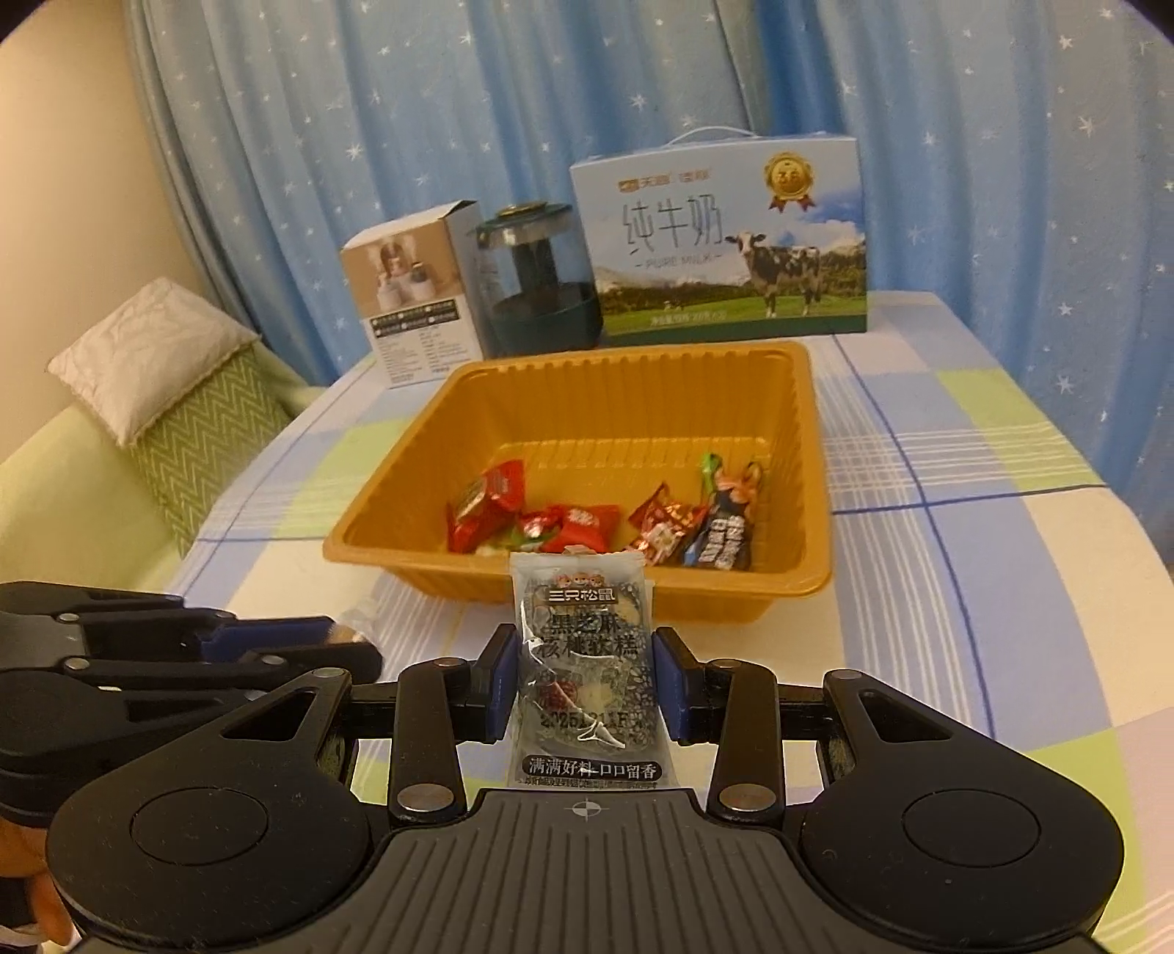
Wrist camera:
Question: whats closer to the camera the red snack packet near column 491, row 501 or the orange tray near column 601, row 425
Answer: The red snack packet

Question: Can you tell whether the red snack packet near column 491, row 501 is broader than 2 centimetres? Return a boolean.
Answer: True

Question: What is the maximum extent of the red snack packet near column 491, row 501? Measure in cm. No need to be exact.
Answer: 7 centimetres

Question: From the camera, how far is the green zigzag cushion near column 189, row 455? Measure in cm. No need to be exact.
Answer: 99 centimetres

